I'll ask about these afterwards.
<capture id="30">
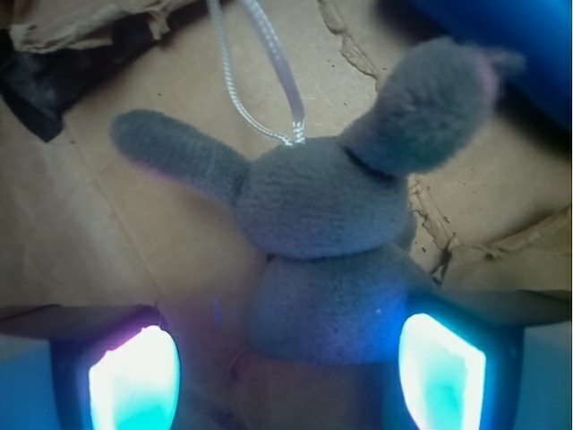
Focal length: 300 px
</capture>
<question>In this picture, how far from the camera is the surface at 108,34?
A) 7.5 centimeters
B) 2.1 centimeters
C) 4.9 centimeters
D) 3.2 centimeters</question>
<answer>A</answer>
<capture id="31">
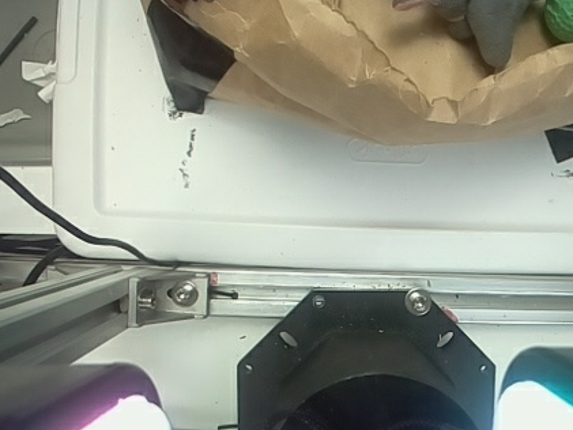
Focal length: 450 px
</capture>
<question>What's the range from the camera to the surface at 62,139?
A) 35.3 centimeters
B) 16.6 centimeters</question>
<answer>A</answer>
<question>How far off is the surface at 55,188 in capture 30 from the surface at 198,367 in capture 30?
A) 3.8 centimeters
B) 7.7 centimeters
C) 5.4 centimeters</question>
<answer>B</answer>
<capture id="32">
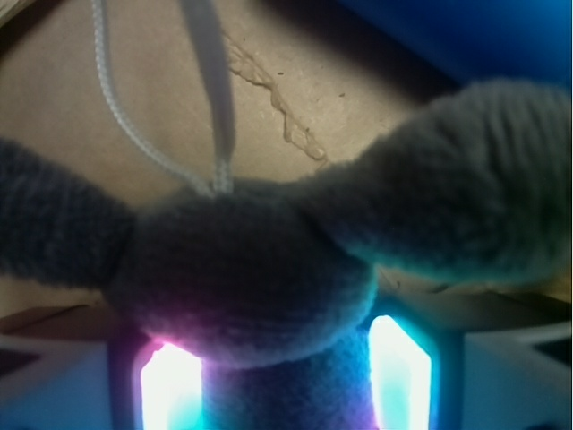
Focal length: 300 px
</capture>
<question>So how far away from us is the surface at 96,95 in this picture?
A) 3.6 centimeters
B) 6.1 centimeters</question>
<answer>B</answer>
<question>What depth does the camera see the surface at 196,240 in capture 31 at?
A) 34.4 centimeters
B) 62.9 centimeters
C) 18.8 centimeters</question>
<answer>A</answer>
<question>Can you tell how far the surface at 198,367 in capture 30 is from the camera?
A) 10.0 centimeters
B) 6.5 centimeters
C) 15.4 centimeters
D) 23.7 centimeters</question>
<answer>A</answer>
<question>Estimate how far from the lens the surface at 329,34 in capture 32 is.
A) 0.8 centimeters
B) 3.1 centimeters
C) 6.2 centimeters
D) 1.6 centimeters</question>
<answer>C</answer>
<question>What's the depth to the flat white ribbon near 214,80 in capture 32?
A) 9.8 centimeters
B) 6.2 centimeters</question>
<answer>B</answer>
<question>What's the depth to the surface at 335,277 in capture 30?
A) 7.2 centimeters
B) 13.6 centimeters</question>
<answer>A</answer>
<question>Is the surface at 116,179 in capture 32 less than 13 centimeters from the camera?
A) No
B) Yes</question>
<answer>B</answer>
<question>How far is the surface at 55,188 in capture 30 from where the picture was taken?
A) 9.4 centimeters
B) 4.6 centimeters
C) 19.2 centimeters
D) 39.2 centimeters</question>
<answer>A</answer>
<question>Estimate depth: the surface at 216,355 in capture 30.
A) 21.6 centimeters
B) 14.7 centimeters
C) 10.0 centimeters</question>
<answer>C</answer>
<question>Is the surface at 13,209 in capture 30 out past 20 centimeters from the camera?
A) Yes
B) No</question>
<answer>B</answer>
